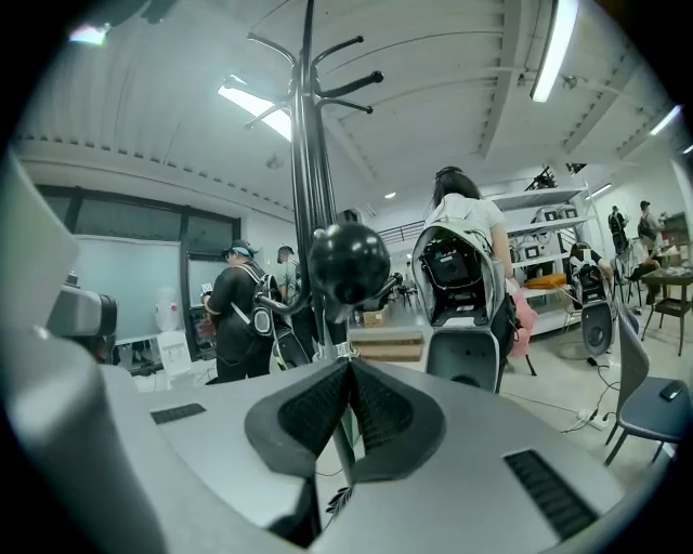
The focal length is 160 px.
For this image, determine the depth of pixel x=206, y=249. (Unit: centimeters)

Its depth is about 204.5 cm.

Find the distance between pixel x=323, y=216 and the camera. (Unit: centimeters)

Maybe 17.1 cm.

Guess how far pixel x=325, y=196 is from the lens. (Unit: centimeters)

Approximately 17.6 cm.

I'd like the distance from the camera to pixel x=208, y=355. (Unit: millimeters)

Roughly 1674 mm.

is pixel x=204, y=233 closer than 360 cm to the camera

yes

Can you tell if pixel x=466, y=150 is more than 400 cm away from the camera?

no

